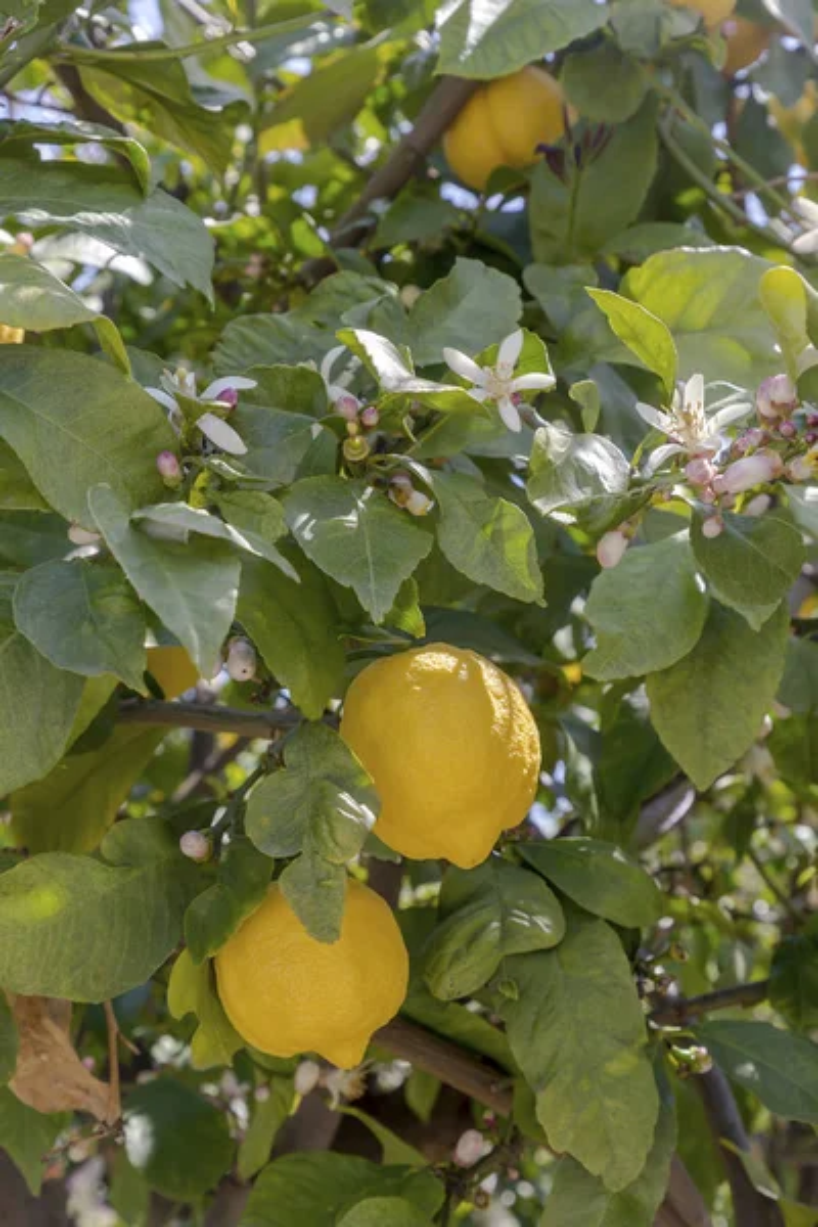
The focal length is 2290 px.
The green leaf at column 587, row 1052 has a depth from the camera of 90.0 centimetres.
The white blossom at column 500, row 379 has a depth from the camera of 79.7 centimetres.
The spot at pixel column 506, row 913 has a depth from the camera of 92.9 centimetres.
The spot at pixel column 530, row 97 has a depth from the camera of 117.0 centimetres.
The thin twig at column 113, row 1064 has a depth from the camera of 97.9 centimetres.
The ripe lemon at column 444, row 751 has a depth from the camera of 81.7 centimetres.
